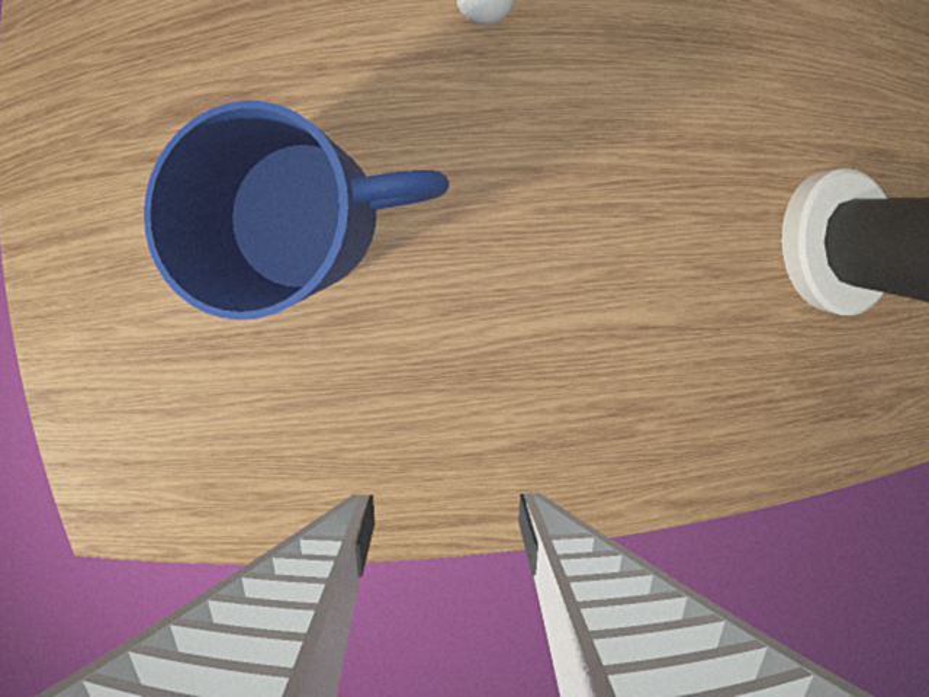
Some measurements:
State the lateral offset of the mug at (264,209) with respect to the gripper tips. Left by 9.4 centimeters.
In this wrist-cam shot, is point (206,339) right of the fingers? No.
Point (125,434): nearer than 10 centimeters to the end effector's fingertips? No.
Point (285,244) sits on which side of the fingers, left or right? Left.
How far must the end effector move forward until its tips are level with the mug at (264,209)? 18.3 centimeters.
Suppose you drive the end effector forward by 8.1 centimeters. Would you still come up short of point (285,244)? Yes.
